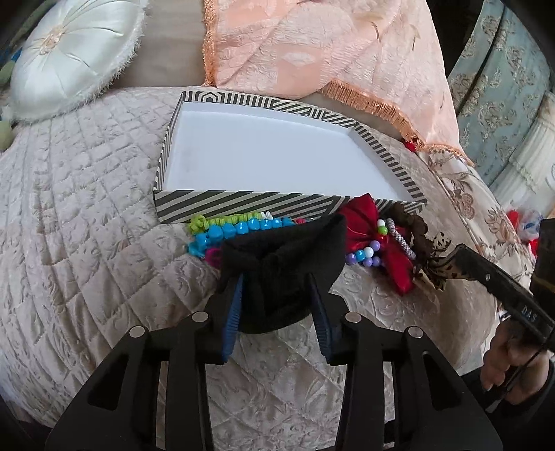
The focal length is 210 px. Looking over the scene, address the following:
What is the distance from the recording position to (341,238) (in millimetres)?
137

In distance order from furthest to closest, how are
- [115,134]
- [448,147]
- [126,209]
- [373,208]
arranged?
[448,147] > [115,134] > [373,208] > [126,209]

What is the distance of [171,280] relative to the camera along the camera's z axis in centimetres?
13.0

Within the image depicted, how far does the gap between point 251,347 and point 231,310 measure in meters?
0.054

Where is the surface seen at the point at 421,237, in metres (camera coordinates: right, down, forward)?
(0.150, 0.010, 0.181)

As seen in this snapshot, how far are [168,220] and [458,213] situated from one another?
2.180 feet

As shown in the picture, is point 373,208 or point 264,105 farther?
point 264,105

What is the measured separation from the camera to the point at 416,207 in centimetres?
24.2

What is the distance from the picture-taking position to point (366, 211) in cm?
17.9

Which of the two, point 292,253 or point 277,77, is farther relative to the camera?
point 277,77

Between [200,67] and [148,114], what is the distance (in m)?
0.223

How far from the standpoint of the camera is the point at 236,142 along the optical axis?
0.250m

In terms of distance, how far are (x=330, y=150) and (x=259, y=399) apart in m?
0.327

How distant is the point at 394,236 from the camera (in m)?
0.179

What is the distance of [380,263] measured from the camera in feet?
0.590

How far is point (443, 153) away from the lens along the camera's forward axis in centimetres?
52.6

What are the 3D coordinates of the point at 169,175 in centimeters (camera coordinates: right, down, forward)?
(-10.2, -5.1, 18.6)

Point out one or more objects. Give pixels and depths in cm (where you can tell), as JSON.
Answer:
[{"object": "peach fringed blanket", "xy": [312, 52], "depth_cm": 35.5}, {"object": "round white cushion", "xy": [69, 52]}, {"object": "striped box", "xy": [243, 205], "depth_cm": 16.1}, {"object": "red bow", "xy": [378, 236], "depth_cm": 17.3}, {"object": "bunched black fabric band", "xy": [278, 264]}, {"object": "quilted bed", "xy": [87, 243]}]
